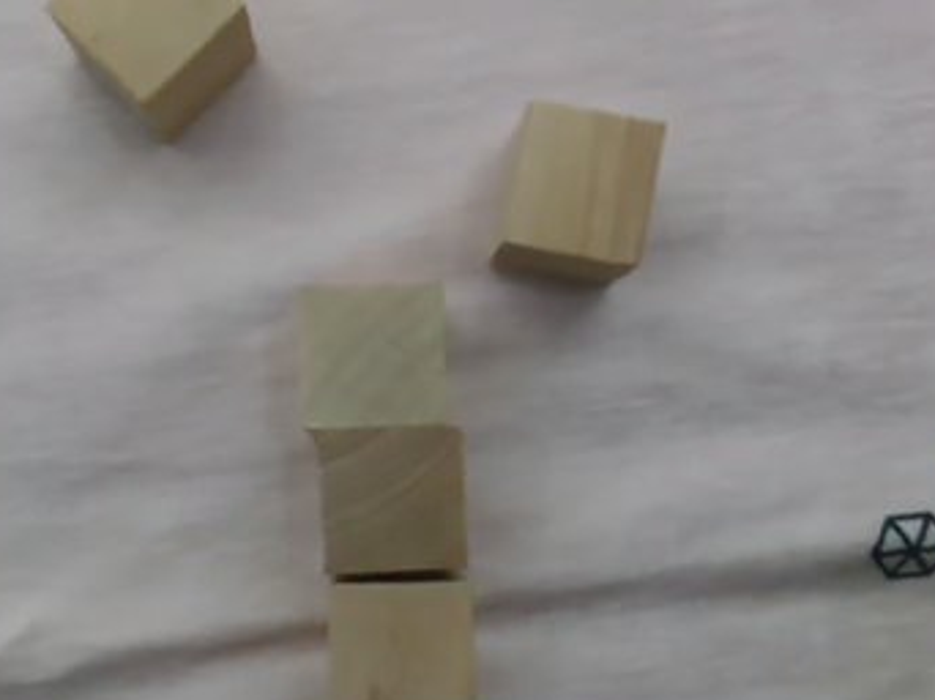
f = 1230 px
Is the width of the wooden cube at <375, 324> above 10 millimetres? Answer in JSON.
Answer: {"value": true}
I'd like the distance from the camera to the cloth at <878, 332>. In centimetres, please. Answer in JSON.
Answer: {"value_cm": 28}
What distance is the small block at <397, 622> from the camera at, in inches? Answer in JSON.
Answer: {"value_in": 10}
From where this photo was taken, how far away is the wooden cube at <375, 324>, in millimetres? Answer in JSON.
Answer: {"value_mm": 253}
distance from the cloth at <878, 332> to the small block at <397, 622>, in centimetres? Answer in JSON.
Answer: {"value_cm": 13}
